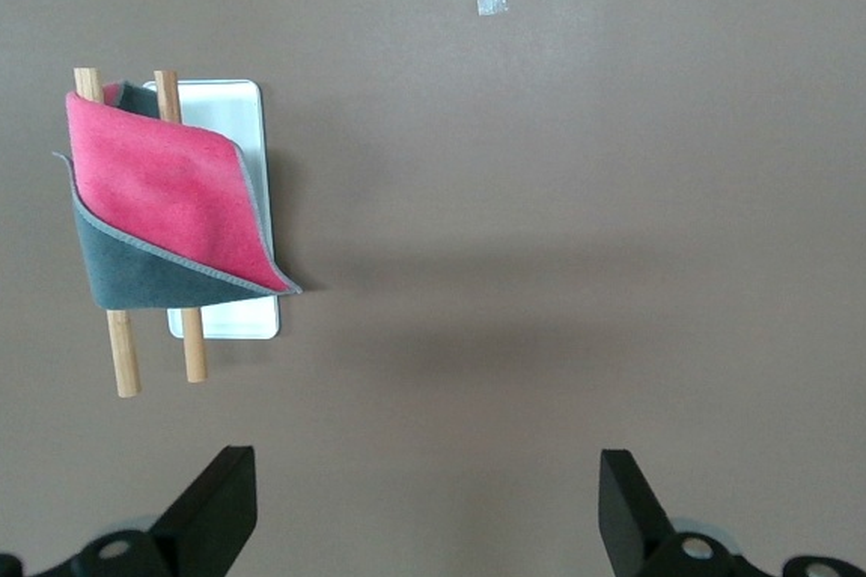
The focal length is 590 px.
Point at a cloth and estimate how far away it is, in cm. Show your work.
Location: (166, 207)
Opposite edges: (156, 94), (197, 307)
Apparent span = √((197 − 156)² + (307 − 94)²) = 217 px
Real span ≈ 16.8 cm
Distance = focal length × real span ÷ apparent span = 590 × 16.8 ÷ 217 = 45.7 cm
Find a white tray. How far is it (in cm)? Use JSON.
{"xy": [223, 106], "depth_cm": 51.8}
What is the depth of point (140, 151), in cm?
40.4
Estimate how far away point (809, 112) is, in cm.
50.1
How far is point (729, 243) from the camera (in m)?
0.526
